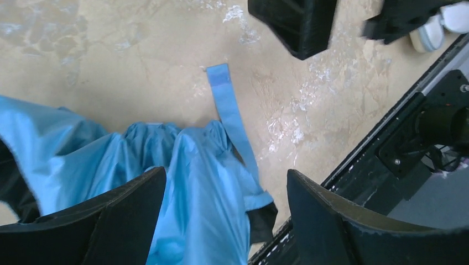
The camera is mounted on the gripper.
Query: If a pan meant to centre the fabric at 77,160 went the right way but far too far, which edge of the view would the fabric at 77,160 drift toward, left or right?
Result: Right
Query: If someone blew on the fabric at 77,160 from the side facing away from the middle of the photo, which way would it drift in the image, right or left?
Result: Right
